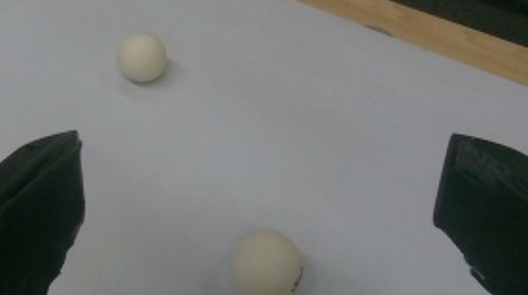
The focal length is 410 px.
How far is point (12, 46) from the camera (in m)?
0.36
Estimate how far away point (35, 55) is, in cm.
35.7
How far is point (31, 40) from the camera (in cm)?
37.0
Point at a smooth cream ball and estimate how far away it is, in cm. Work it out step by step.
Position in the image: (265, 263)
Edge pixels: (233, 268), (301, 268)
Span in the image = 301 − 233 = 68 px
Real span ≈ 3.6 cm
Distance from the camera = focal length × real span / span in the image = 410 × 3.6 / 68 = 21.7 cm
